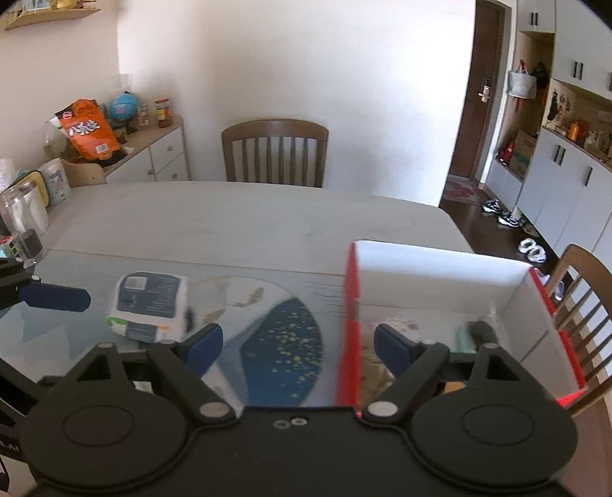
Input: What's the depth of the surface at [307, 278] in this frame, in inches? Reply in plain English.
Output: The depth of the surface at [307, 278] is 17.2 in.
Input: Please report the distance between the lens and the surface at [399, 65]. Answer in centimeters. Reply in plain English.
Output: The surface at [399, 65] lies at roughly 91.4 cm from the camera.
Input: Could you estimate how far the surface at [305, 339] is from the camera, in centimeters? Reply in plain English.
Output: The distance between the lens and the surface at [305, 339] is 35.4 cm.
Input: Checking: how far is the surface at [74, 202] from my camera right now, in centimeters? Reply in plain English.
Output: The distance between the lens and the surface at [74, 202] is 63.1 cm.
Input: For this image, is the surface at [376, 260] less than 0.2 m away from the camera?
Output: no
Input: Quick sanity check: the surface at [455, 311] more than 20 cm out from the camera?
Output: yes
